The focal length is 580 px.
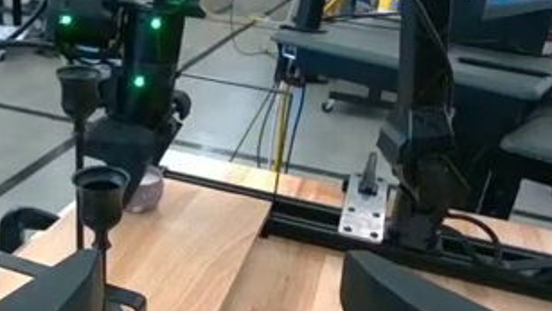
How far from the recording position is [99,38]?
1.709ft

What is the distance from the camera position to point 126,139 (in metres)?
0.557

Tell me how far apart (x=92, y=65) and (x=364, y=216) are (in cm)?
46.7

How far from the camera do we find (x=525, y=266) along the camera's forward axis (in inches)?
33.80

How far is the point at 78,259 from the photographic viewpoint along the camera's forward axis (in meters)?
0.095

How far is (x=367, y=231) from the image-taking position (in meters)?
0.838

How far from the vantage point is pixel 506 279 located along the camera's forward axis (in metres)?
0.846

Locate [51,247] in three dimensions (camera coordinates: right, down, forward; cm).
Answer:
(-29.6, 12.1, 72.8)

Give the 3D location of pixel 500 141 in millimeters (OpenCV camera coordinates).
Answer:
(391, -24, 1123)

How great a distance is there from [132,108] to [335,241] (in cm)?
43.4

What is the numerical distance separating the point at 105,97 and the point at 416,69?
1.019 ft

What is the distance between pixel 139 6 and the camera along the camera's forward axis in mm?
507

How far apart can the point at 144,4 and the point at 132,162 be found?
155mm

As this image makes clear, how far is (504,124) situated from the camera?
1115 mm

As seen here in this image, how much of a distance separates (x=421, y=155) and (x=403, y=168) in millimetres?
24

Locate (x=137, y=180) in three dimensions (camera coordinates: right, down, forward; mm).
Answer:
(-141, 25, 576)

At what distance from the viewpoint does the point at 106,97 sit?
1.808 ft
